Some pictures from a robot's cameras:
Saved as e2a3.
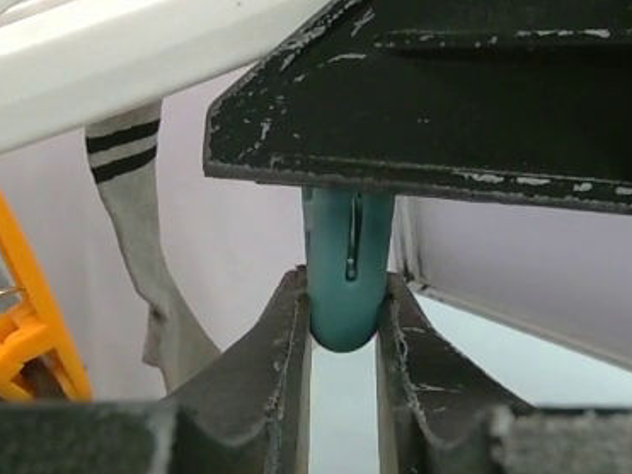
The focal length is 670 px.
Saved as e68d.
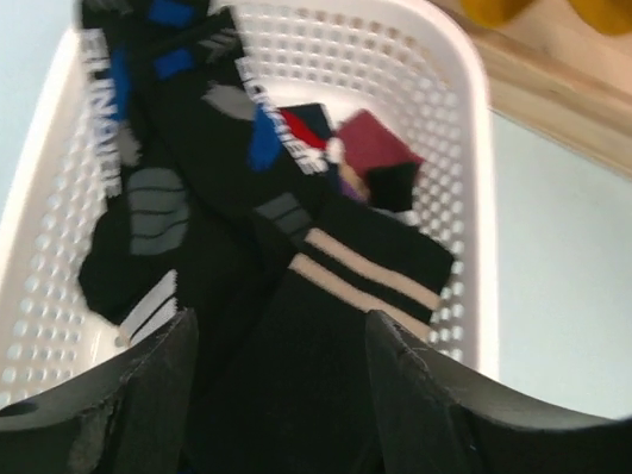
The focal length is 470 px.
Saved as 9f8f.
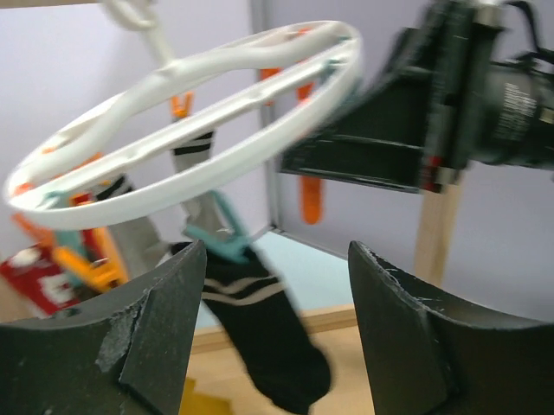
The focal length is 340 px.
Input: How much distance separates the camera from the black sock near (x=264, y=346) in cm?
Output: 27.2 centimetres
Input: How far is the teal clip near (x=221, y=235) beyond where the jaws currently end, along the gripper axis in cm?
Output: 6.1 centimetres
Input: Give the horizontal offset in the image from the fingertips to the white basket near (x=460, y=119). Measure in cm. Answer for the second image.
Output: Right by 10.3 centimetres
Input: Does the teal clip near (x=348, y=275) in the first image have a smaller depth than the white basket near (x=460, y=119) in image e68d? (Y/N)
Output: Y
